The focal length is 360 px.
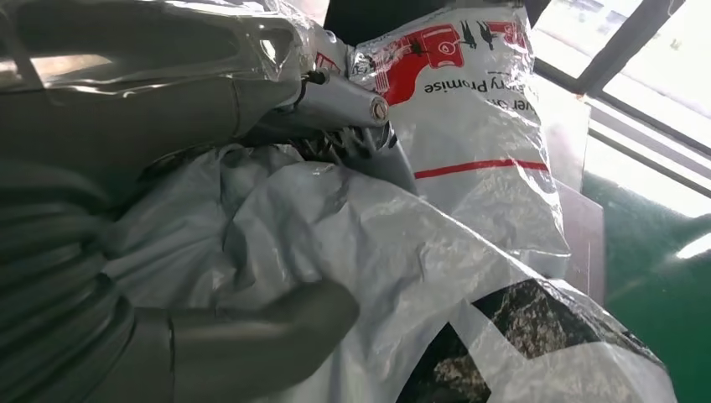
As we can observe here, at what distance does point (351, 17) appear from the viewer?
284 millimetres
